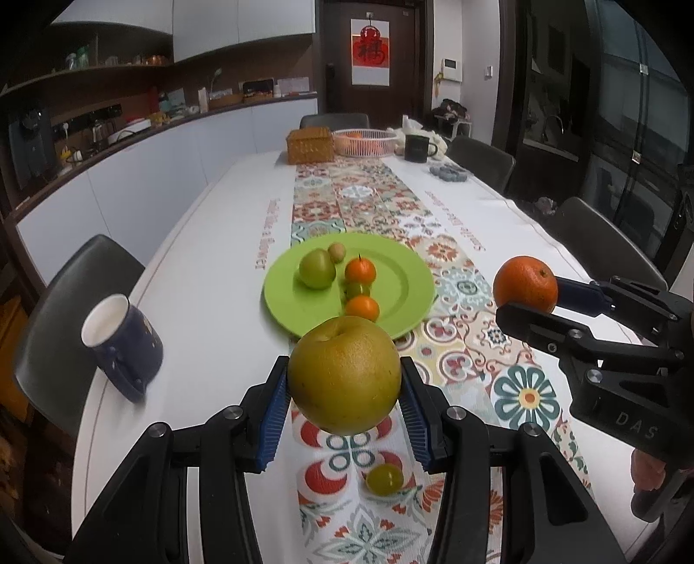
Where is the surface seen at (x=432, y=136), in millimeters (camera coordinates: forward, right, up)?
(895, 355, 639)

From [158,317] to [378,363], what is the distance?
0.366 metres

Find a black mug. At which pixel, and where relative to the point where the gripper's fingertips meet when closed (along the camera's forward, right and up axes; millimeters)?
(417, 148), offset (671, 255, 544)

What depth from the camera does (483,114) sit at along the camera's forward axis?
1.500 meters

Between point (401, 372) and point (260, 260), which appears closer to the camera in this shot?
point (401, 372)

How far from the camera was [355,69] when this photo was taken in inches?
65.42

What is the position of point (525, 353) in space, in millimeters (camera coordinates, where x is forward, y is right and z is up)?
(268, 223, -72)

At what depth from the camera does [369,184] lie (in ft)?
2.143

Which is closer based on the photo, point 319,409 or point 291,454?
point 319,409

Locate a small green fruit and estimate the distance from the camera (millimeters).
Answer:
(384, 478), 167 millimeters

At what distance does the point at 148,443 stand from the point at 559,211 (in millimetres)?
770

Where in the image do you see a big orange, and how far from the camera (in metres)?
(522, 282), 0.115 metres

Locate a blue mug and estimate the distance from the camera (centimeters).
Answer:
(123, 347), 20.3 centimeters

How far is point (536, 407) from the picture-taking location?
21.5 centimetres

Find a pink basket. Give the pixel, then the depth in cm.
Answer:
(364, 141), 82.3 cm

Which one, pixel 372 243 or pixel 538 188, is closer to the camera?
pixel 372 243

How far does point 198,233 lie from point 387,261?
39.9cm

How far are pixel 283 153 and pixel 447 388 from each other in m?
1.058

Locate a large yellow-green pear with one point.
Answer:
(344,382)

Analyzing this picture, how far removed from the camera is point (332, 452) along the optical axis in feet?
0.671

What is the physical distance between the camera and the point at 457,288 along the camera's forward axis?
356 mm

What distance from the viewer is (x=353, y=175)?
0.709 metres

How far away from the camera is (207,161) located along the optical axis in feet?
5.360
